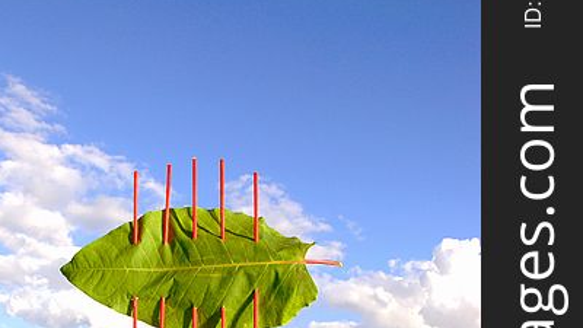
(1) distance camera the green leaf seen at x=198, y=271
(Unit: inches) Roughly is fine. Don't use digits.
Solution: Thirty-one inches
